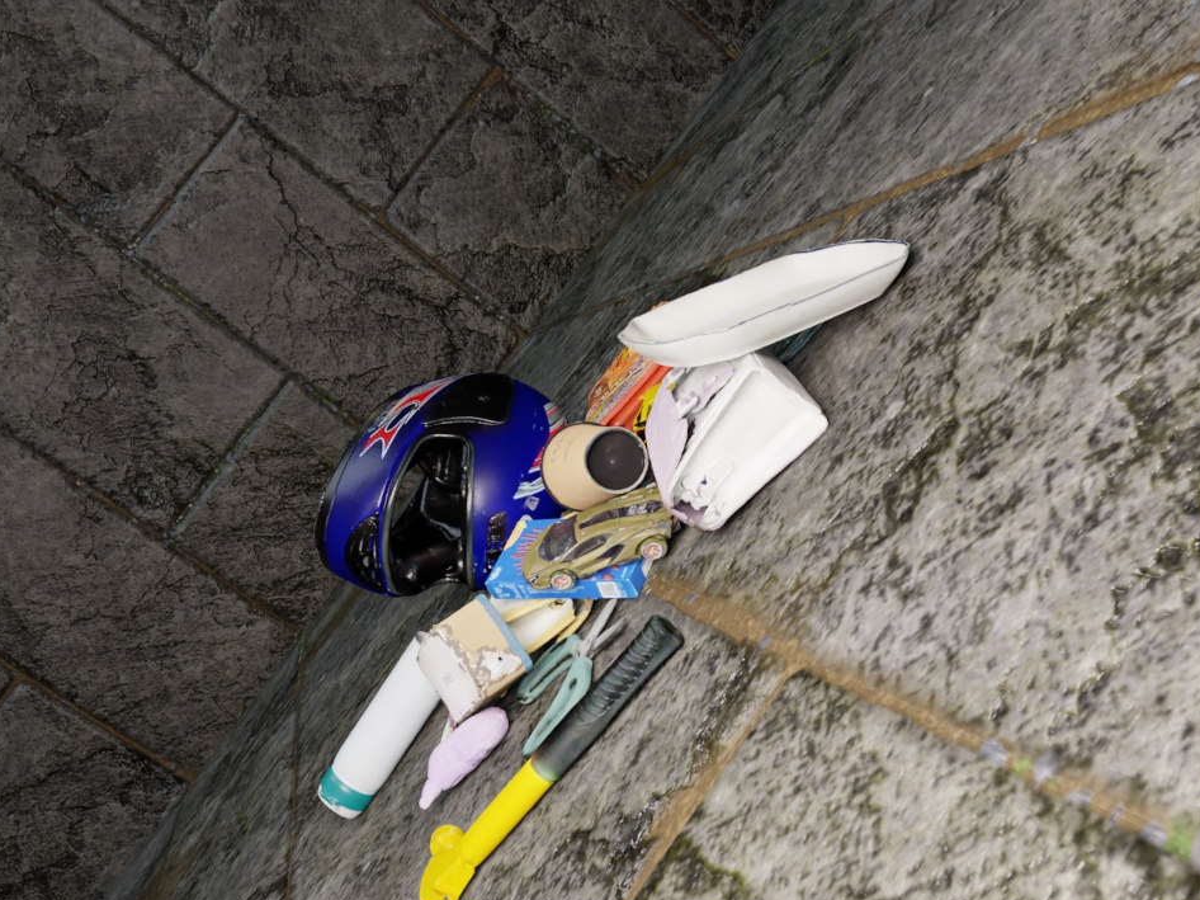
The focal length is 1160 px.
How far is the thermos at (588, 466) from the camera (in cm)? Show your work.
Edge pixels: (540, 466), (649, 466)
Actual size across the view ≈ 10.5 cm
Size in the image = 649 - 540 = 109 px
Distance from the camera = focal length · actual size / size in the image = 1160 · 10.5 / 109 = 111.7 cm
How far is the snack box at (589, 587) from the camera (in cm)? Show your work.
Edge pixels: (494, 565), (652, 565)
Actual size across the view ≈ 14.7 cm
Size in the image = 652 - 494 = 158 px
Distance from the camera = focal length · actual size / size in the image = 1160 · 14.7 / 158 = 107.9 cm
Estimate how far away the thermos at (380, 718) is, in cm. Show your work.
Edge pixels: (420, 647), (319, 798)
Actual size across the view ≈ 21.0 cm
Size in the image = √((420 - 319)² + (798 - 647)²) = 182 px
Distance from the camera = focal length · actual size / size in the image = 1160 · 21.0 / 182 = 133.8 cm
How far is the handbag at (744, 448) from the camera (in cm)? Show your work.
Edge pixels: (663, 504), (799, 381)
Actual size across the view ≈ 15.8 cm
Size in the image = √((799 - 663)² + (504 - 381)²) = 183 px
Distance from the camera = focal length · actual size / size in the image = 1160 · 15.8 / 183 = 100.2 cm
